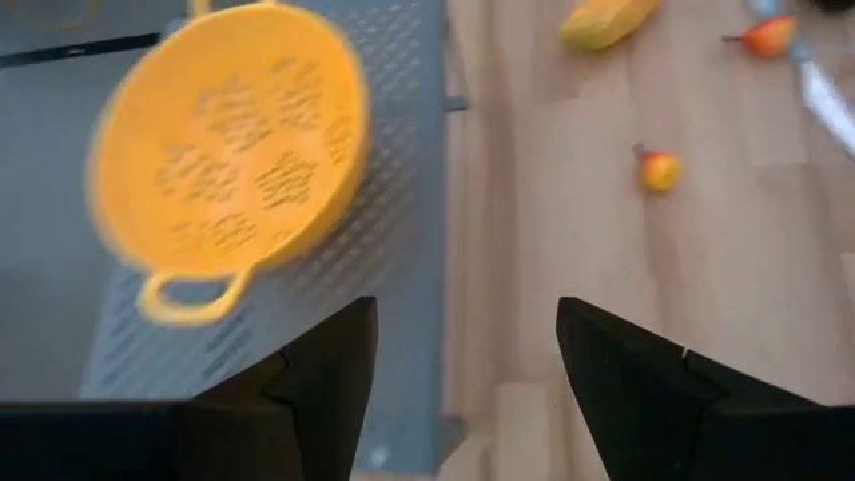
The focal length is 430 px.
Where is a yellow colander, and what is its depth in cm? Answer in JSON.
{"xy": [230, 144], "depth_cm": 27.6}
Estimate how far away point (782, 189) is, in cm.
35.7
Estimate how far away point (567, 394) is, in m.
0.348
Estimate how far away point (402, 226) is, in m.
0.254
